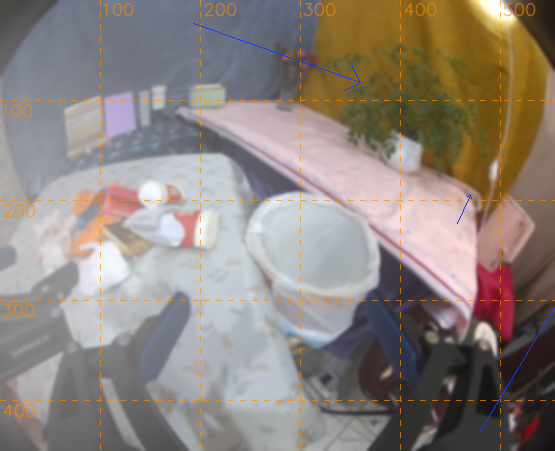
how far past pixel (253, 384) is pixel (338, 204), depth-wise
about 0.258 m
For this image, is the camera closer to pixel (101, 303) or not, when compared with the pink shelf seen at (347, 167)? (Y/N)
Y
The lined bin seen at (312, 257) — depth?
about 0.540 m
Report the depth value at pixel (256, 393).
about 0.188 m
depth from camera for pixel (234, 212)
about 0.399 m
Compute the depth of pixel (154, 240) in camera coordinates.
about 0.290 m
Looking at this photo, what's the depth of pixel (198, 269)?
about 0.296 m
